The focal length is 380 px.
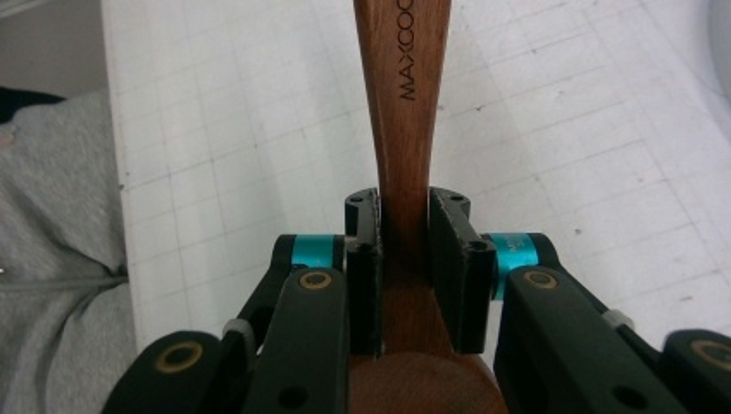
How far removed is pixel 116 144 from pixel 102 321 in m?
0.196

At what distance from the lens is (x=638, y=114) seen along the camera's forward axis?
0.164 meters

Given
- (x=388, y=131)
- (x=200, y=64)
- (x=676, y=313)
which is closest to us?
(x=388, y=131)

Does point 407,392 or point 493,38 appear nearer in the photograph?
point 407,392

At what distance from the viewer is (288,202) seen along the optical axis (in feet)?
0.579

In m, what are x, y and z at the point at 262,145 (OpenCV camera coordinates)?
(-0.051, -0.030, 0.186)

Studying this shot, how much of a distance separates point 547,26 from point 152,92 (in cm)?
20.9

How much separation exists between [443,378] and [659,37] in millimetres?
189

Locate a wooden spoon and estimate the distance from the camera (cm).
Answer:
(400, 85), 8.0 cm

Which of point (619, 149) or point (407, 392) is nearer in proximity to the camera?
point (407, 392)

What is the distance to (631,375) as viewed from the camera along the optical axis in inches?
1.83

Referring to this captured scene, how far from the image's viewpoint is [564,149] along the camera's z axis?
6.50 inches

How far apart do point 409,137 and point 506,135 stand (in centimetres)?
10.5

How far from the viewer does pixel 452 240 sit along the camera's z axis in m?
0.076

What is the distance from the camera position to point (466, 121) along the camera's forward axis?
6.88 inches

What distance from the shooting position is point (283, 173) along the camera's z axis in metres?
0.181

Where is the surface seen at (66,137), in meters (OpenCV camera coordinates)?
(-0.262, -0.061, 0.325)

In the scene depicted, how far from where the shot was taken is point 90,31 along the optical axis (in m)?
1.082
